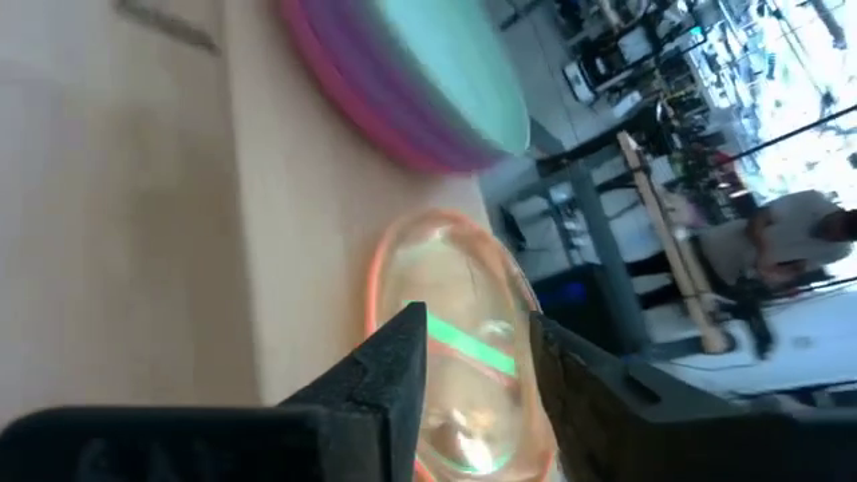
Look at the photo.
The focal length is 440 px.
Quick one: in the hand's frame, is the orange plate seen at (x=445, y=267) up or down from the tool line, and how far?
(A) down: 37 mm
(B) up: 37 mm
A
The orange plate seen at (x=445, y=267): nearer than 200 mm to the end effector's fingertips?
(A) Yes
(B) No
A
